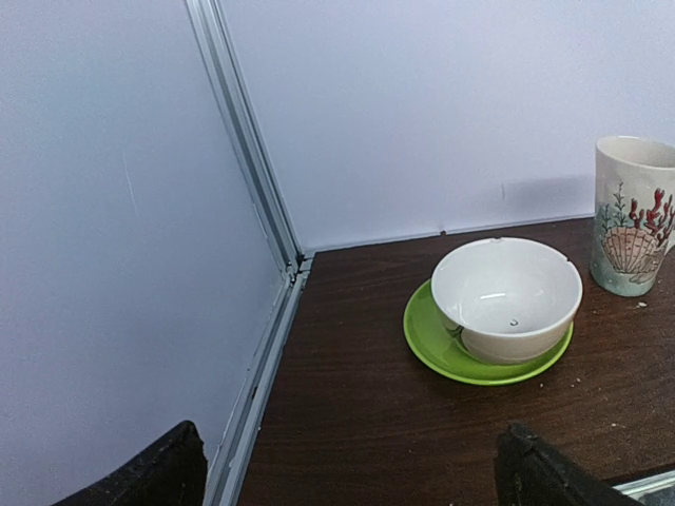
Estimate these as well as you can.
(1) To centre the white bowl near (512,290) in view, should the wrist camera pan left or right?
Solution: Right
(2) Taking x to grow rightward, would the offset dx = x_centre - x_object for the shell-printed mug near (634,237) be positive or negative?
Solution: Negative
